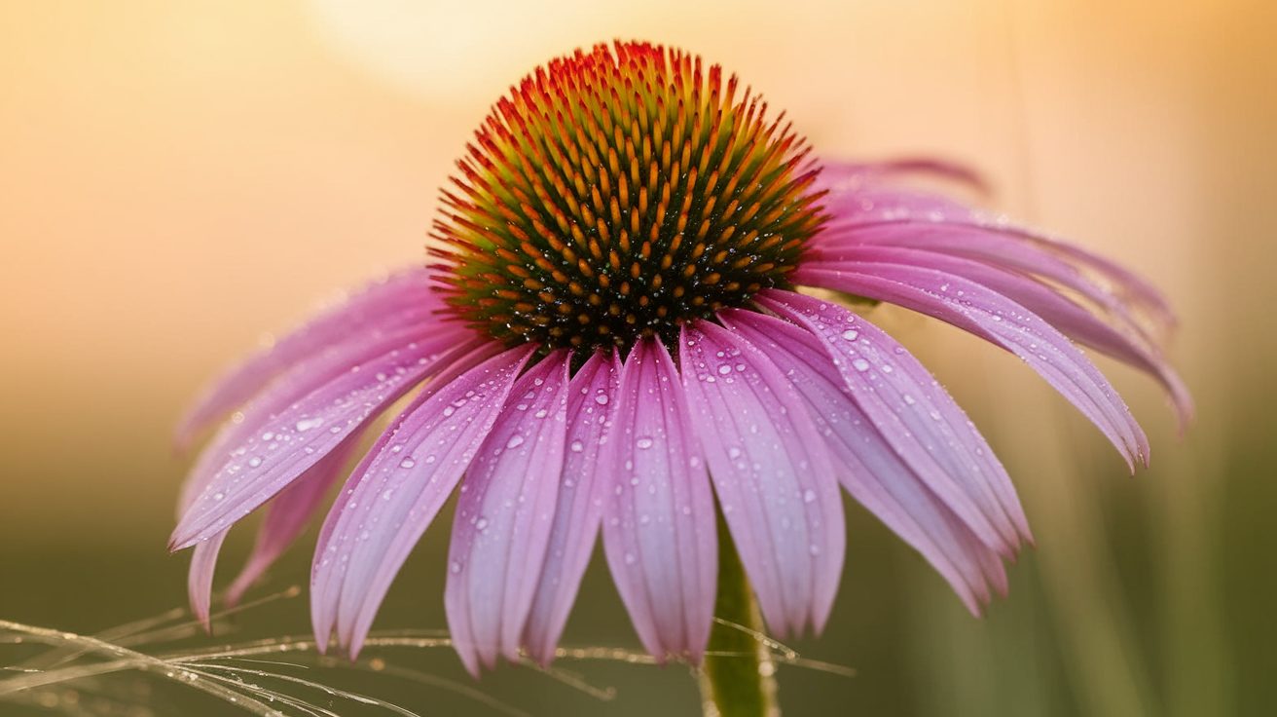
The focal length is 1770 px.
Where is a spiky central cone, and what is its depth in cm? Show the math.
Pixel: (623, 204)
Edges: (432, 253), (807, 150)
Apparent size = √((807 - 432)² + (253 - 150)²) = 389 px
Physical size ≈ 3.3 cm
Distance from the camera = focal length · physical size / apparent size = 1770 · 3.3 / 389 = 15.0 cm
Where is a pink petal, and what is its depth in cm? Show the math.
Pixel: (1044, 310)
Edges: (848, 248), (1190, 396)
Apparent size = √((1190 - 848)² + (396 - 248)²) = 373 px
Physical size ≈ 3.0 cm
Distance from the camera = focal length · physical size / apparent size = 1770 · 3.0 / 373 = 14.2 cm
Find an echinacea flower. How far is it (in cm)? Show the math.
Pixel: (654, 372)
Edges: (201, 457), (1145, 287)
Apparent size = √((1145 - 201)² + (457 - 287)²) = 959 px
Physical size ≈ 7.3 cm
Distance from the camera = focal length · physical size / apparent size = 1770 · 7.3 / 959 = 13.5 cm
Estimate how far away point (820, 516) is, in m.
0.11
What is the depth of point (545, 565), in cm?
11.7
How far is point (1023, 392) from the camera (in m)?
0.20
